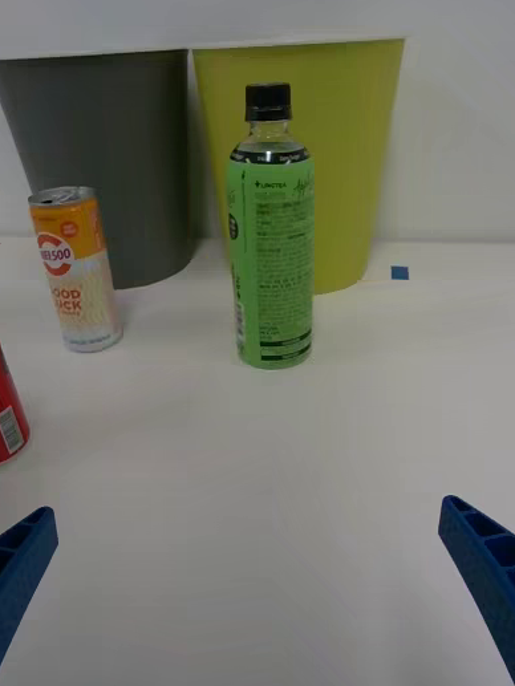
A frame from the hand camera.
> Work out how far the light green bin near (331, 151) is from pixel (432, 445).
Approx. 27.2 cm.
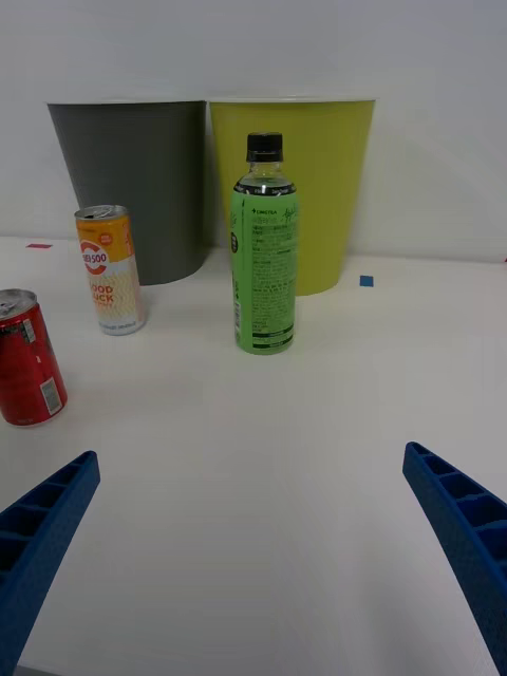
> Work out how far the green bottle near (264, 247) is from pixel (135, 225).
Approx. 23.9 cm.
